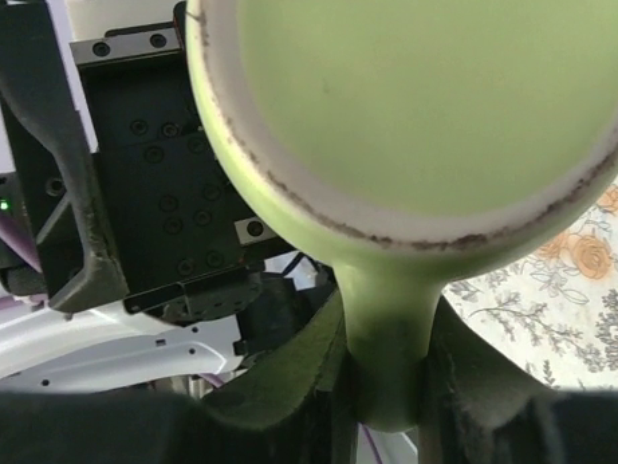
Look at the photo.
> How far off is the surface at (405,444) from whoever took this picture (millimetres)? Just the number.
580
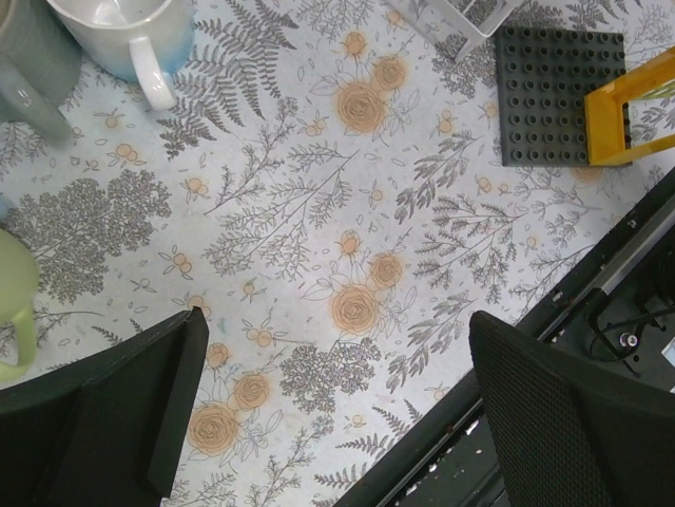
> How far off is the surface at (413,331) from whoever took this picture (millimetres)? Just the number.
386
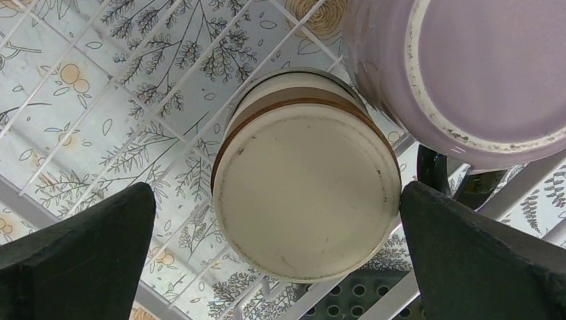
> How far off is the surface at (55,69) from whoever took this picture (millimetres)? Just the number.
262
